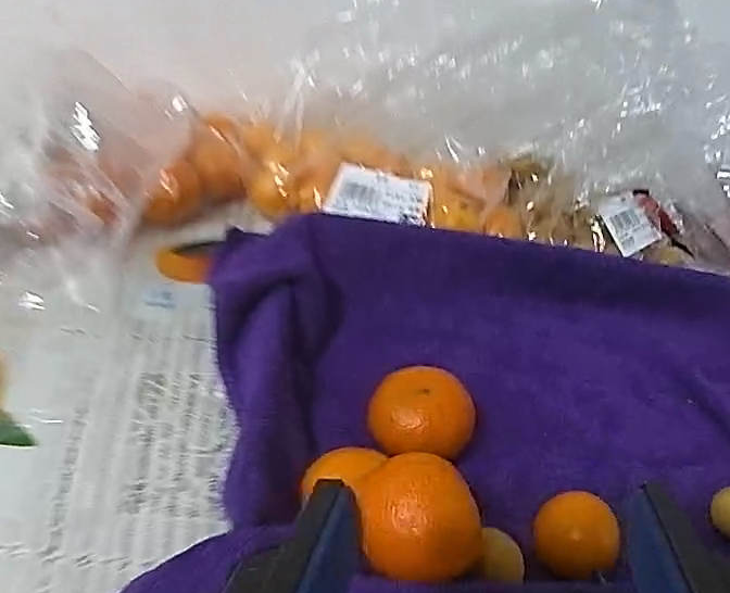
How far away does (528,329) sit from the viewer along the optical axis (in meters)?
0.347

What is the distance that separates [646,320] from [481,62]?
0.200 metres

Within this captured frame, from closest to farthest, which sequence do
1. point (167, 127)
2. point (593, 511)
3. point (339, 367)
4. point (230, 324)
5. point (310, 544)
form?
1. point (310, 544)
2. point (593, 511)
3. point (230, 324)
4. point (339, 367)
5. point (167, 127)

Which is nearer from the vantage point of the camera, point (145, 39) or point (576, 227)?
point (576, 227)

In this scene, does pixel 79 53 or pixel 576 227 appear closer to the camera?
pixel 79 53

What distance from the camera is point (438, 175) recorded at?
39.9 centimetres

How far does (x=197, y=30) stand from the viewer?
43.1 cm

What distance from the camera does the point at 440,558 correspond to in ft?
0.627

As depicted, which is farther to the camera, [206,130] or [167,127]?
[206,130]

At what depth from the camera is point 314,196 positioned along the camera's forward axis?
0.396 m

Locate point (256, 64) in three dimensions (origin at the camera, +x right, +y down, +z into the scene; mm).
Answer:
(-80, -160, 445)

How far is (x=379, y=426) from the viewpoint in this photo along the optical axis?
0.846ft

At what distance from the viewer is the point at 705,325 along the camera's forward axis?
359mm

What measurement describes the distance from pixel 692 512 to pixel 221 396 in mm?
214

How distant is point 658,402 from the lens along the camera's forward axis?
12.28 inches

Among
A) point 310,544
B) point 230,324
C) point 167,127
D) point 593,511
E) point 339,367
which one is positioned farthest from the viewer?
point 167,127

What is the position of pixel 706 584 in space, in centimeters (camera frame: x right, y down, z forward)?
(4.4, 3.9, 7.5)

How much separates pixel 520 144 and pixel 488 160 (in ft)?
0.085

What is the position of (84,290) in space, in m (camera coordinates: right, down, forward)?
(-0.145, -0.004, 0.323)

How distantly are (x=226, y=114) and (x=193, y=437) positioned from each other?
231 mm

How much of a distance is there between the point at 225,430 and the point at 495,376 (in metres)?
0.129

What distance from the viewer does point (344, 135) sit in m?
0.410

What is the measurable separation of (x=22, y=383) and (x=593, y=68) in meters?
0.391
